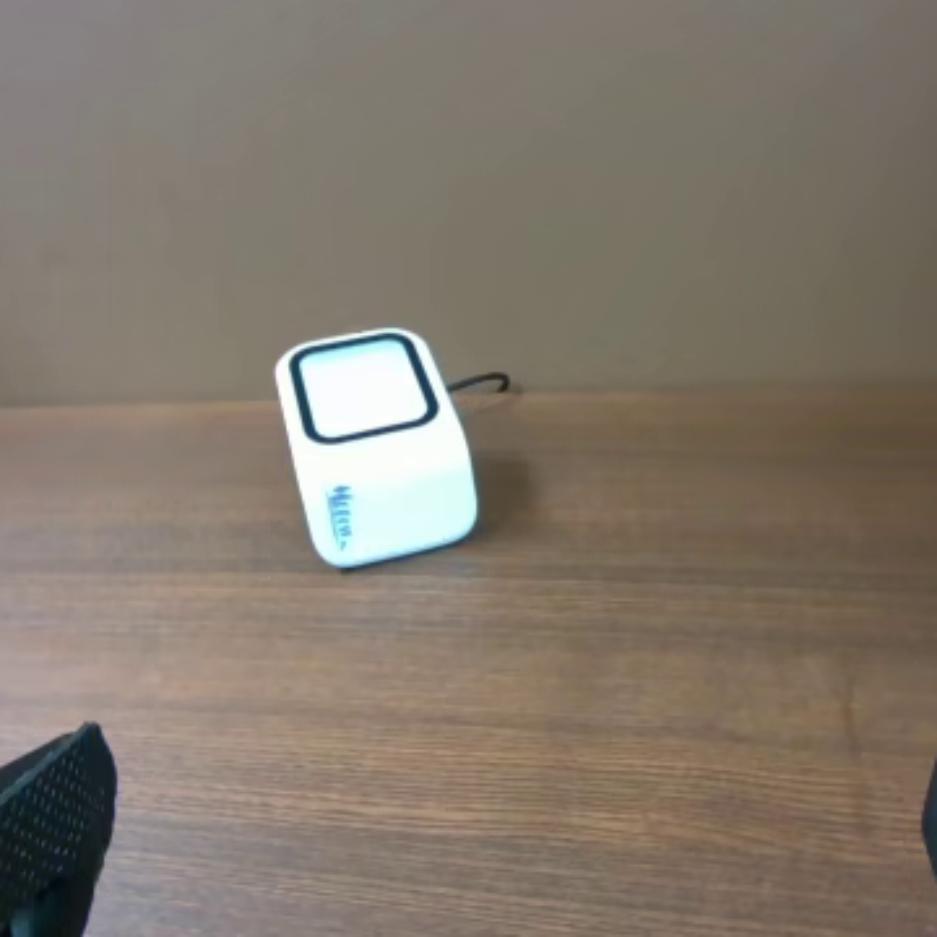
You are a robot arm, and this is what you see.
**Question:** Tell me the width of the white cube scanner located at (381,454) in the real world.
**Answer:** It measures about 8.5 cm.

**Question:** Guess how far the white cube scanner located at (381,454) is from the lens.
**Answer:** 42.9 cm from the camera.

